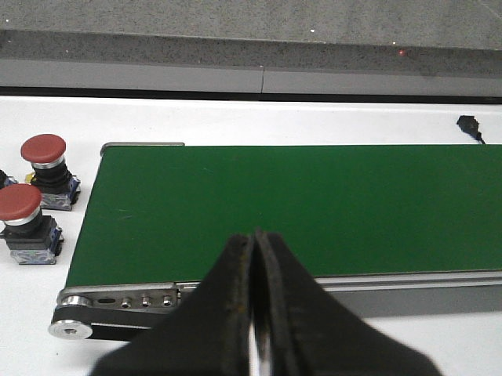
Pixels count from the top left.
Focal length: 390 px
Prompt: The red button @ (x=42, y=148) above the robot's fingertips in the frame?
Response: yes

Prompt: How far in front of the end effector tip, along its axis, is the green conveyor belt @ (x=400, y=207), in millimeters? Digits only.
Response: 216

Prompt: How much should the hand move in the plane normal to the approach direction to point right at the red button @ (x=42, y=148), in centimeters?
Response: left by 18.8, down by 3.4

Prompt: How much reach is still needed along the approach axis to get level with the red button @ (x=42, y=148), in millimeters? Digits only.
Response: 249

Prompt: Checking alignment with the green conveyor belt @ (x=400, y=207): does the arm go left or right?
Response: right

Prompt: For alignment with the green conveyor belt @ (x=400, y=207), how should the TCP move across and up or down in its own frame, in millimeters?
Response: right by 137, down by 80

